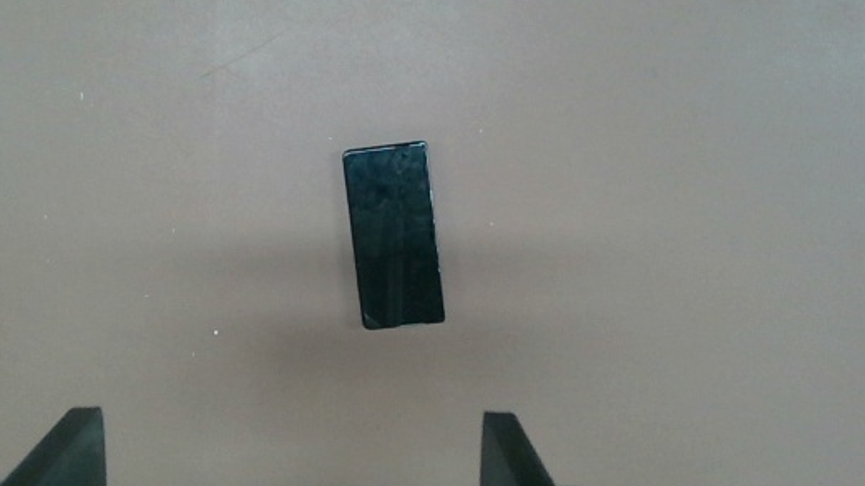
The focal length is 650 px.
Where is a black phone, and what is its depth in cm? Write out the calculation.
Pixel: (387, 178)
Edges: (384, 147), (405, 323)
Apparent size = sqrt((405 - 384)^2 + (323 - 147)^2) = 177 px
Physical size ≈ 15.2 cm
Depth = focal length * physical size / apparent size = 650 * 15.2 / 177 = 55.8 cm
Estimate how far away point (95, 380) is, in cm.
57.3
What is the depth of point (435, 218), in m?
0.55
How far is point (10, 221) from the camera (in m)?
0.56
